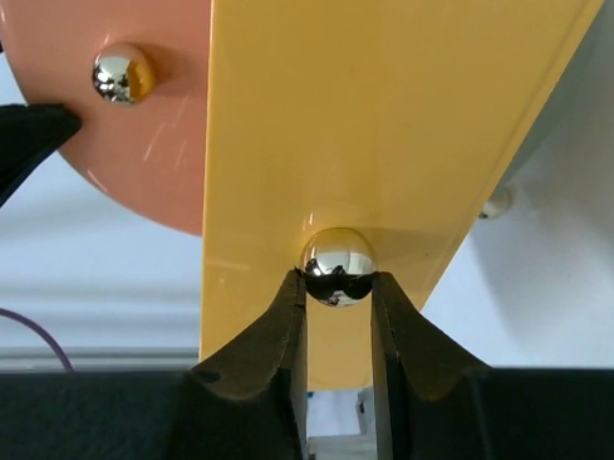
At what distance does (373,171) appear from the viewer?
0.127m

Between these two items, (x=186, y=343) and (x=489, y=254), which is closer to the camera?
(x=489, y=254)

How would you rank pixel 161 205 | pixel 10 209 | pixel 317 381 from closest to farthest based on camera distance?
1. pixel 317 381
2. pixel 161 205
3. pixel 10 209

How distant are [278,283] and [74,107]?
0.393ft

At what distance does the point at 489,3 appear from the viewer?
0.311ft

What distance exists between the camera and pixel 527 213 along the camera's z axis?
0.900 feet

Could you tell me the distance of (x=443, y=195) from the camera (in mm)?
133

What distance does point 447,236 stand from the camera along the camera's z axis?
146 mm

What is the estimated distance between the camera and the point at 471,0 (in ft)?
0.310

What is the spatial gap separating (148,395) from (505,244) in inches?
11.55

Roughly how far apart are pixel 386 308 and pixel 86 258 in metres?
0.745

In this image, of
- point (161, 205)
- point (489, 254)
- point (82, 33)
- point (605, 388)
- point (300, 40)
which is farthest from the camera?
point (489, 254)

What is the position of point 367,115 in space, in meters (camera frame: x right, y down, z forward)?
(0.014, -0.027, 0.114)

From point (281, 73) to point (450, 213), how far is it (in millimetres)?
63

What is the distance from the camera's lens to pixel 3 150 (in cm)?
20.6

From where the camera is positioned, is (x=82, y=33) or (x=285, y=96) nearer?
(x=285, y=96)

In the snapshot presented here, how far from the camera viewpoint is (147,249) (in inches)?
30.04

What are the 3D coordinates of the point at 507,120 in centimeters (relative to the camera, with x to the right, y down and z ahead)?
(4.9, -2.7, 11.6)

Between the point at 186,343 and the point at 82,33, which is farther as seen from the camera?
the point at 186,343

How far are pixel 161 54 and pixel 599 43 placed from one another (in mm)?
199

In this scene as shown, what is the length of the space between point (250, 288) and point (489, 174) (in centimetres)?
8.3

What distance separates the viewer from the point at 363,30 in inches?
3.92

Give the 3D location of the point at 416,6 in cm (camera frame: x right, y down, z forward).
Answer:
(2.2, -4.5, 9.5)
